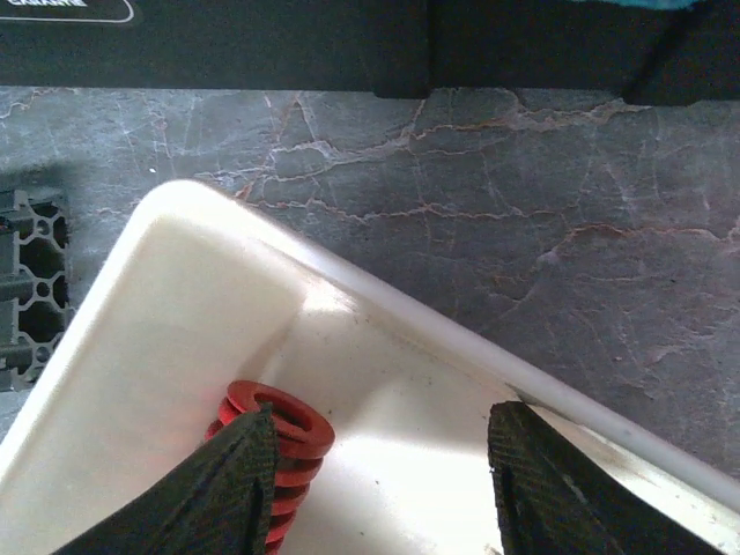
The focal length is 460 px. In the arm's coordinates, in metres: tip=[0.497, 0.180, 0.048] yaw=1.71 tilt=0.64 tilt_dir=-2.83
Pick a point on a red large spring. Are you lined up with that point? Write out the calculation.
Red large spring: pixel (304, 430)
Going straight down, the gripper lands at: (378, 422)
Offset right in the picture: about -0.018 m
Offset up in the picture: about -0.001 m
Picture right, in the arm's axes = (cos(yaw), sin(yaw)) = (cos(1.71), sin(1.71)) = (-0.139, 0.990)
Picture up, in the arm's axes = (-sin(yaw), cos(yaw)) = (-0.990, -0.139)
Move = offset right * picture right + offset up * picture up = -0.018 * (-0.139, 0.990) + (-0.001) * (-0.990, -0.139) = (0.003, -0.018) m
Target = tip + move = (0.497, 0.180) + (0.003, -0.018) = (0.500, 0.162) m
Length of the move = sqrt(0.003^2 + (-0.018)^2) = 0.018 m
Lined up (within 0.02 m)? 0.018 < 0.02, so yes
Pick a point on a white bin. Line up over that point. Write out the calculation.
White bin: pixel (281, 300)
Going straight down, the gripper lands at: (378, 422)
Offset right in the picture: about -0.026 m
Offset up in the picture: about 0.033 m
Picture right, in the arm's axes = (cos(yaw), sin(yaw)) = (cos(1.71), sin(1.71)) = (-0.139, 0.990)
Picture up, in the arm's axes = (-sin(yaw), cos(yaw)) = (-0.990, -0.139)
Move = offset right * picture right + offset up * picture up = -0.026 * (-0.139, 0.990) + 0.033 * (-0.990, -0.139) = (-0.029, -0.030) m
Target = tip + move = (0.497, 0.180) + (-0.029, -0.030) = (0.468, 0.150) m
Length of the move = sqrt((-0.029)^2 + (-0.030)^2) = 0.042 m
Lined up to begin with (within 0.02 m)? 0.042 >= 0.02, so no
